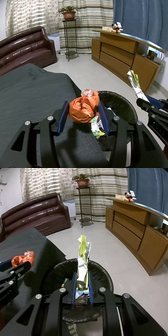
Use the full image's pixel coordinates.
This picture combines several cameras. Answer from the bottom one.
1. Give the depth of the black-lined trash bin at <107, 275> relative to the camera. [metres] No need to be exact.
I'd estimate 0.26 m.
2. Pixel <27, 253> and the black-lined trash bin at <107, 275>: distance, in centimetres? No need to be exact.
25 cm
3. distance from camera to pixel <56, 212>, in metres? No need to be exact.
Estimated at 1.73 m.
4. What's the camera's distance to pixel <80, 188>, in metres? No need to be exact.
I'd say 1.26 m.
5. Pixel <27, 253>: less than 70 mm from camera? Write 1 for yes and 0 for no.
0
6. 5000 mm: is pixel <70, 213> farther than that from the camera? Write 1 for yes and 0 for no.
0
